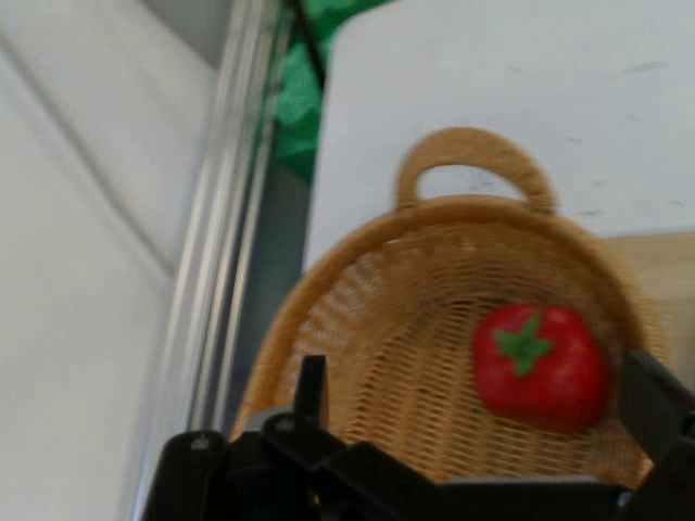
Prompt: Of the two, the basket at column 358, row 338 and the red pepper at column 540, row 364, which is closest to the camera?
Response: red pepper

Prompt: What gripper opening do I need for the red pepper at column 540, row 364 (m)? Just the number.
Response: 0.079

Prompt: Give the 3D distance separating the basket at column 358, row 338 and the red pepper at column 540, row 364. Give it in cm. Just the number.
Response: 16.5

